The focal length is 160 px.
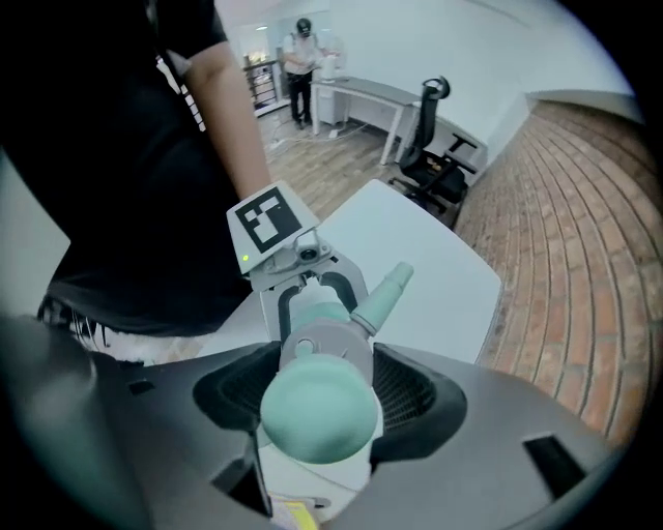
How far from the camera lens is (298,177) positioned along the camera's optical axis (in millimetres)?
1580

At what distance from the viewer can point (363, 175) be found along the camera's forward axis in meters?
1.58

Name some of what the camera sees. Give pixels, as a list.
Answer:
- person [300,74]

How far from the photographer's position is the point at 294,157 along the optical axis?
1710 millimetres

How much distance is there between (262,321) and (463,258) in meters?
0.61

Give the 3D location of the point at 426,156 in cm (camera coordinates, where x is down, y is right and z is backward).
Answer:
(-98.1, 85.9, -105.4)

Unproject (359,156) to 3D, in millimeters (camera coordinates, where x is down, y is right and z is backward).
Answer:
(-1424, 408, -1706)

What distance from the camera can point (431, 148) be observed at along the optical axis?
1497mm

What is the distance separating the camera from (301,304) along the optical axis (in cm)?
36.2

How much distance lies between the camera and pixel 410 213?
0.46 m

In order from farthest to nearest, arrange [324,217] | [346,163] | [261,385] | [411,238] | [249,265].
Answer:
[346,163]
[324,217]
[411,238]
[249,265]
[261,385]

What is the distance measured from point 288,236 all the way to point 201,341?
141.0 cm

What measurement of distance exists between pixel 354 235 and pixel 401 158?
117.0cm

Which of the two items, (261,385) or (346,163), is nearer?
(261,385)

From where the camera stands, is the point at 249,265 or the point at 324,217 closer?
the point at 249,265

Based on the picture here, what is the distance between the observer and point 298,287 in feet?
0.58

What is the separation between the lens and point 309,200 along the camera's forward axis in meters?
1.46

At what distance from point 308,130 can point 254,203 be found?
2787 mm
